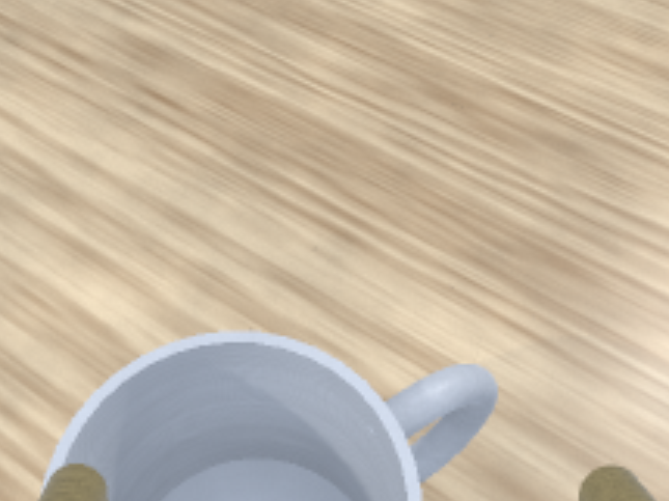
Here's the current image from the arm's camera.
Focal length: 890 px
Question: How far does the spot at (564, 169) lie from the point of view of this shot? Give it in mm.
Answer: 337 mm

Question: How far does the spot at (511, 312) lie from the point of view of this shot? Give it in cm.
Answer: 30.3 cm

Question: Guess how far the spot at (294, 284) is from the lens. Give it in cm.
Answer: 30.8 cm

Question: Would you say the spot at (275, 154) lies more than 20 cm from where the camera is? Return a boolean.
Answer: true

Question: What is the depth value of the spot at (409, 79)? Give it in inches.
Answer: 14.2 in

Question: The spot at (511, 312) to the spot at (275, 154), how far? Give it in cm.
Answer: 10.7 cm

